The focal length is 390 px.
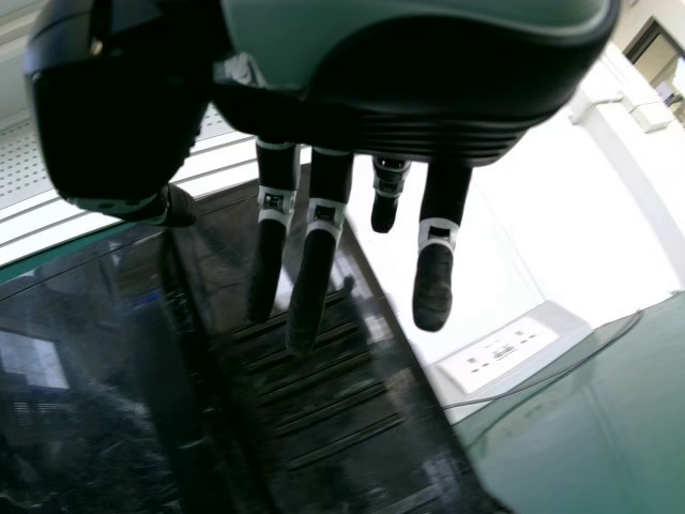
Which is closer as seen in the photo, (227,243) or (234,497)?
(234,497)

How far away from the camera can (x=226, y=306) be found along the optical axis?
21.0 centimetres

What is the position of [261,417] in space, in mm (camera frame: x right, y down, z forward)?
(-50, 96, 185)

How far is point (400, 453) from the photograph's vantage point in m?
0.182

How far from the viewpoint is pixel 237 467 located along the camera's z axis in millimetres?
171

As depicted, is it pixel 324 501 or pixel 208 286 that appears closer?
pixel 324 501

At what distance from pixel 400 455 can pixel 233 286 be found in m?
0.130

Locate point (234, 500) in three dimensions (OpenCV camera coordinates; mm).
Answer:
(-63, 137, 164)

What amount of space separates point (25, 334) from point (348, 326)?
228 millimetres

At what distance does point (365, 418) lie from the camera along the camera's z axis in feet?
0.621

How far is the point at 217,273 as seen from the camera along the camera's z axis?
21.8cm

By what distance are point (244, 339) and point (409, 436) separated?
0.102m

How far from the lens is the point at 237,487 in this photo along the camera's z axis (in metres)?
0.166

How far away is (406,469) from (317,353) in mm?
78

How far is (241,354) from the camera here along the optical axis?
199 millimetres

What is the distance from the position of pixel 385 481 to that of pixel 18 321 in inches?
10.44

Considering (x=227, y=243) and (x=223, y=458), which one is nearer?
(x=223, y=458)

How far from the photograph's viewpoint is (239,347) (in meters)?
0.201

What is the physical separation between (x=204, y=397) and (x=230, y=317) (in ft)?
0.154

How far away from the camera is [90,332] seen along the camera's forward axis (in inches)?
8.41

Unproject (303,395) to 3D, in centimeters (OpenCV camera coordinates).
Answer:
(-2.8, 8.5, 19.2)
